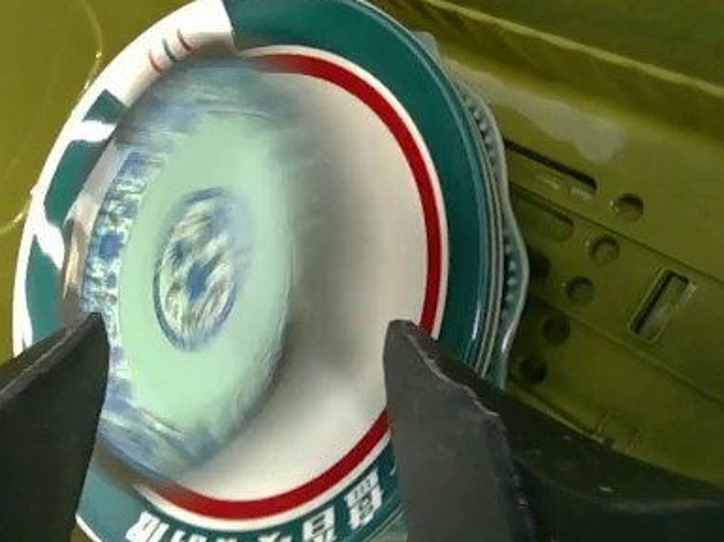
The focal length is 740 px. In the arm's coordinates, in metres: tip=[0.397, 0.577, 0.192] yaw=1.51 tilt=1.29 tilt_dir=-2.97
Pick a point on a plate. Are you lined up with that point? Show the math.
Plate: at (298, 494)
Spot straight below the gripper: (508, 407)
Error right in the picture ≈ -0.034 m
Error up in the picture ≈ -0.029 m
Picture right, in the arm's axes = (cos(yaw), sin(yaw)) = (cos(1.51), sin(1.51)) = (0.061, 0.998)
Picture up, in the arm's axes = (-sin(yaw), cos(yaw)) = (-0.998, 0.061)
Move = error right × picture right + error up × picture up = -0.034 × (0.061, 0.998) + (-0.029) × (-0.998, 0.061) = (0.027, -0.036) m
Target = tip + move = (0.397, 0.577) + (0.027, -0.036) = (0.424, 0.541) m
Distance to move = √(0.027² + (-0.036)²) = 0.045 m
Lined up (within 0.02 m)? 0.045 ≥ 0.02, so no
